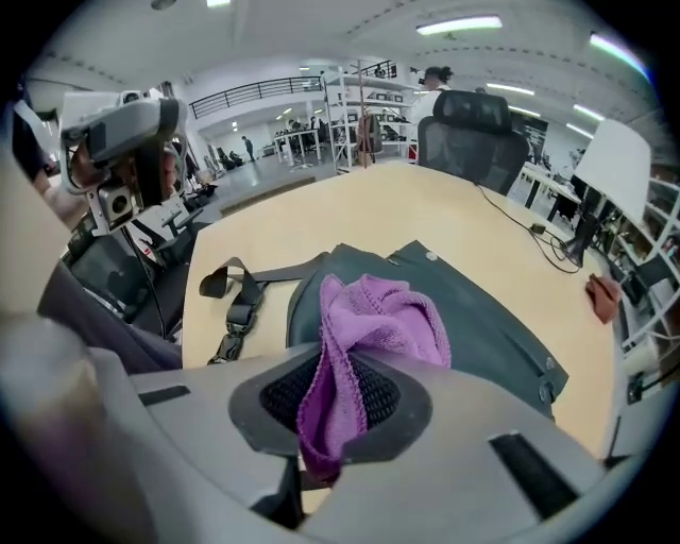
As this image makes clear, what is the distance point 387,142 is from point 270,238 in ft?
12.753

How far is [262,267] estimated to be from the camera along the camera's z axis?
0.283 metres

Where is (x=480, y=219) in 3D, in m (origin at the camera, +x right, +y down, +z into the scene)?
(0.365, -0.123, 0.322)

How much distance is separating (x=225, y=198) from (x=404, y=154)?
432.0cm

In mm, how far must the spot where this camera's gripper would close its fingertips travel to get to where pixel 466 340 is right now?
152

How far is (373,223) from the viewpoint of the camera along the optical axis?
13.44 inches

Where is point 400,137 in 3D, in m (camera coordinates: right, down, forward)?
(1.462, -3.068, 3.042)

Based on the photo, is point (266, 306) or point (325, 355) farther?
point (266, 306)

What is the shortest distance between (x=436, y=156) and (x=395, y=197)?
0.491m

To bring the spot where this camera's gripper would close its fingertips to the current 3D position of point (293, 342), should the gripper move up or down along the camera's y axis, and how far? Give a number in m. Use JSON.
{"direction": "down", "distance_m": 0.029}

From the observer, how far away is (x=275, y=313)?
210mm

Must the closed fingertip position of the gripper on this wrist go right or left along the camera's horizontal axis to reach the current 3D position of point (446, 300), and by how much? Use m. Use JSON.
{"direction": "right", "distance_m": 0.142}

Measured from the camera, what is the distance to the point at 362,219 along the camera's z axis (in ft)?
1.174

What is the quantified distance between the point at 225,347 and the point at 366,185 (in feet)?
1.899

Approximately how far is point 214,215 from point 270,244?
3031 mm

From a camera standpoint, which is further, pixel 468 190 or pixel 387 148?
pixel 387 148

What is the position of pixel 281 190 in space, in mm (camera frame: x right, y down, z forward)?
(-1057, -1423, 2721)

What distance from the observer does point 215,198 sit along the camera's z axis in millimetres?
3012

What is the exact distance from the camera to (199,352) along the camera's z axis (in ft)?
0.570

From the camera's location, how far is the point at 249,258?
30.6 centimetres

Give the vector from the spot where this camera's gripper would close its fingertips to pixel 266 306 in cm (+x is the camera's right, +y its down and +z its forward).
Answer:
(-9.8, 0.4, 11.2)

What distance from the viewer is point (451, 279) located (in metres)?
0.199

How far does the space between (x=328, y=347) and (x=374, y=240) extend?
241 mm

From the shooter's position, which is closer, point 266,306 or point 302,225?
point 266,306

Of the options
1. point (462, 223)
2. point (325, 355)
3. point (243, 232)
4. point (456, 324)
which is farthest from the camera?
point (243, 232)

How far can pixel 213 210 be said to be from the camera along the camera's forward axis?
2.511m

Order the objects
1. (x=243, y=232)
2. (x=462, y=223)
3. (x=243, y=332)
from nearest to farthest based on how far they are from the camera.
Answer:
(x=243, y=332), (x=462, y=223), (x=243, y=232)
